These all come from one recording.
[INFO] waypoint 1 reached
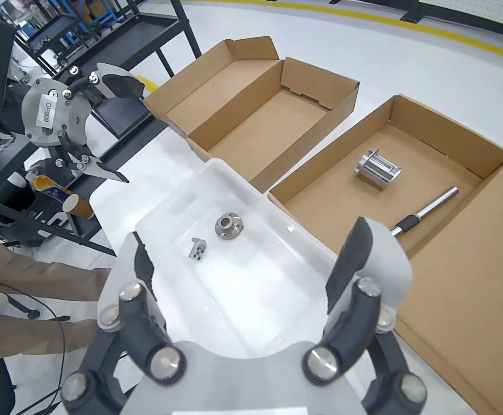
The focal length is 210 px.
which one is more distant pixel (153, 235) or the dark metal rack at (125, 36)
the dark metal rack at (125, 36)
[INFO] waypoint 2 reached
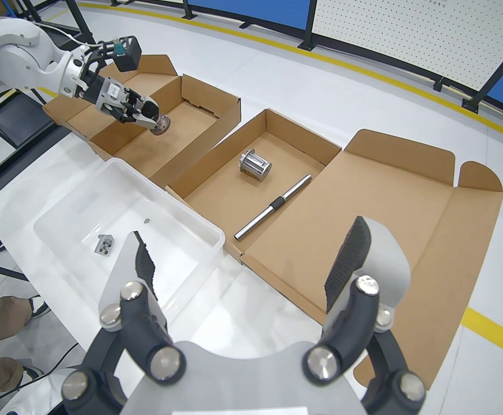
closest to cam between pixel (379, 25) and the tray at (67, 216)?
the tray at (67, 216)
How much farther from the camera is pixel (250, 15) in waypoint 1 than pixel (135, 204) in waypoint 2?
1117 millimeters
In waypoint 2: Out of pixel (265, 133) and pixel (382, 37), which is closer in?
pixel (265, 133)
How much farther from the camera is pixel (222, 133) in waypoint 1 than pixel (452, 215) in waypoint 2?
220 millimeters
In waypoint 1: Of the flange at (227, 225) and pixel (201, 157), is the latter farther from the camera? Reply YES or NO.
YES
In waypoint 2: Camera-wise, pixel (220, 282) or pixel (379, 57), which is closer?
pixel (220, 282)
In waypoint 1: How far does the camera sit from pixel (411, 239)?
about 327 millimeters
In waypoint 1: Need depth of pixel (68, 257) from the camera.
about 1382 millimeters
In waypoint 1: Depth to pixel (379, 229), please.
about 88 millimeters
